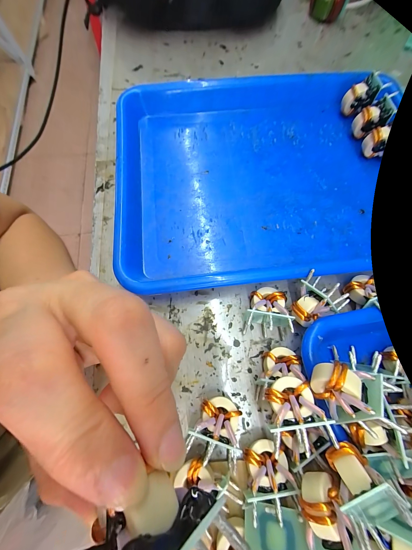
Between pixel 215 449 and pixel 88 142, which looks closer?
pixel 215 449

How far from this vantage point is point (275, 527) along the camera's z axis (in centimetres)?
13.6

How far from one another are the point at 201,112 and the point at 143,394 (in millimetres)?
316

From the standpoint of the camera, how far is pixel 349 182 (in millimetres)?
244

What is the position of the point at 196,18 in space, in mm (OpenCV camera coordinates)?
(-14, -392, 333)

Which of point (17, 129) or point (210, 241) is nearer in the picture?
point (210, 241)

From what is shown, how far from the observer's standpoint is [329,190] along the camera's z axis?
0.241 m

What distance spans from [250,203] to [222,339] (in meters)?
0.144

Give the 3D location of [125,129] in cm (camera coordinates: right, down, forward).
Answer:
(-10.3, -18.4, 27.7)

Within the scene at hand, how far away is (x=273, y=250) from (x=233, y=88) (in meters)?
0.203

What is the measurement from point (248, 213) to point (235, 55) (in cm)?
25.7

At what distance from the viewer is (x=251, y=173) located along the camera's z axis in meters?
0.249

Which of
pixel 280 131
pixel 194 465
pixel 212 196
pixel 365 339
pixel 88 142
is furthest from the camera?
pixel 88 142

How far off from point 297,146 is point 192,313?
0.233m

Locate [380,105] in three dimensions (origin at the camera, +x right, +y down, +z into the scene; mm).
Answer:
(189, -183, 236)

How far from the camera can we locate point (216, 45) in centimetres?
32.1

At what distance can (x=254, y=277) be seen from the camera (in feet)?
0.597

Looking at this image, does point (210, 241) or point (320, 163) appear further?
point (320, 163)

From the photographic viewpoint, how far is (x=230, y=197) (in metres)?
0.237

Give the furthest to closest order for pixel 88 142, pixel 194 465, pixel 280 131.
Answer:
pixel 88 142, pixel 280 131, pixel 194 465

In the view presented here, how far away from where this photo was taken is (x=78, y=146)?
4.576ft

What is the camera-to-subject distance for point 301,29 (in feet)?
1.084

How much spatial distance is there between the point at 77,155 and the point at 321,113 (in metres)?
1.522
